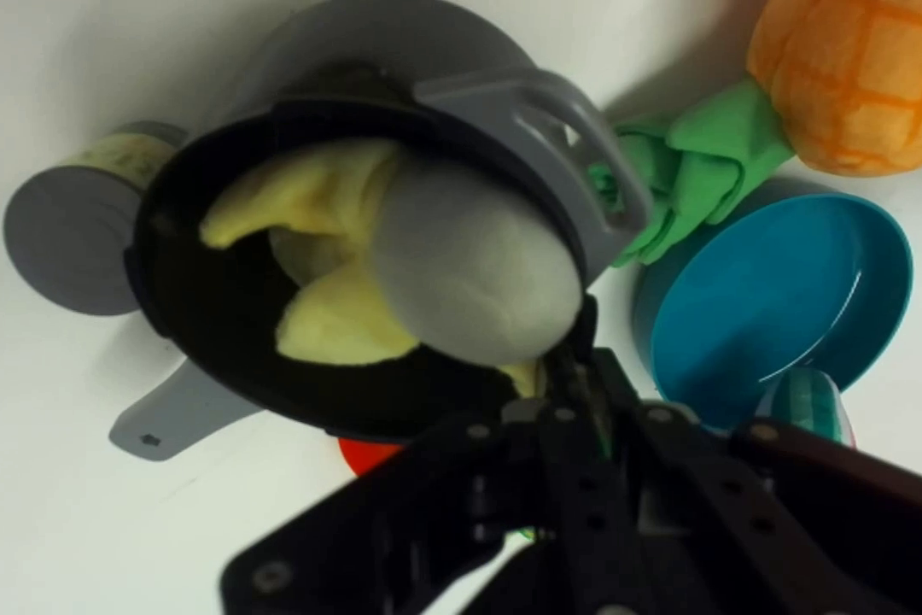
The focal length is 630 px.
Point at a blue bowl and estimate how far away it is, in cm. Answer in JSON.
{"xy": [779, 289], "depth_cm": 28.3}
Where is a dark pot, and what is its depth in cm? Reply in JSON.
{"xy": [200, 299], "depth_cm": 16.5}
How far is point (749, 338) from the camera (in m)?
0.293
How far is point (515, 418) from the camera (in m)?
0.138
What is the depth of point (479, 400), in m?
0.188
